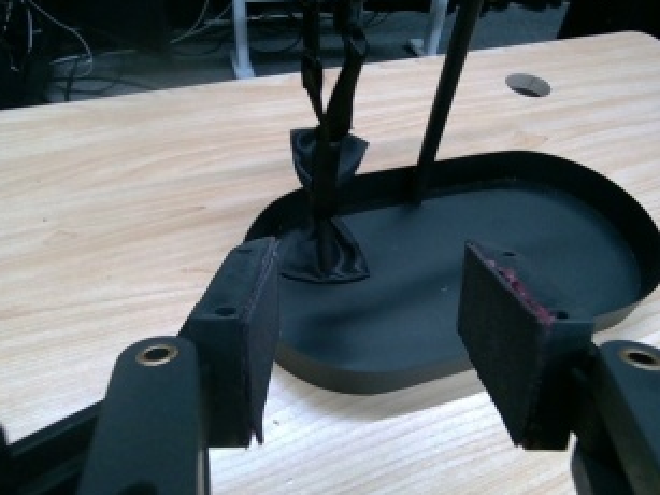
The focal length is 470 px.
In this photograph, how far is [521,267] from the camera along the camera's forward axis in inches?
3.44

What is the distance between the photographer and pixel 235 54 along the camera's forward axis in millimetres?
1590

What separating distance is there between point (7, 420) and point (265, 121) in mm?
303

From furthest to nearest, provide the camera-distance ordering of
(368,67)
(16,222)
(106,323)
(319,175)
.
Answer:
(368,67), (16,222), (106,323), (319,175)

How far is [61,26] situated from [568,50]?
160.8 cm

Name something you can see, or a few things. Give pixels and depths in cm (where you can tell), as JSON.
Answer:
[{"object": "tray", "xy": [624, 222], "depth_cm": 35.8}, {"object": "bow tie", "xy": [327, 186]}]

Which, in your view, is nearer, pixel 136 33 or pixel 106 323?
pixel 106 323

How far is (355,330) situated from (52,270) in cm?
20.6

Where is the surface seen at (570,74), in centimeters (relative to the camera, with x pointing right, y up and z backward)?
(27.6, 19.8, -53.3)

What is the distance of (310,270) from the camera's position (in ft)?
0.83

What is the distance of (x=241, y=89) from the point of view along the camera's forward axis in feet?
1.53

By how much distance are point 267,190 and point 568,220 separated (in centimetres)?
24.0

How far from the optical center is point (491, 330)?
0.09 meters

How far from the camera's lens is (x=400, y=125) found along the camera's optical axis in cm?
44.2

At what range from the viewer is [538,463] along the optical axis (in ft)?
0.81

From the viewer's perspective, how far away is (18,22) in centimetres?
141.9

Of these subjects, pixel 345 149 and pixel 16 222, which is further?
pixel 16 222

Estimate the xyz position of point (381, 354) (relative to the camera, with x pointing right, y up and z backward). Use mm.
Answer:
(31, -65, -283)
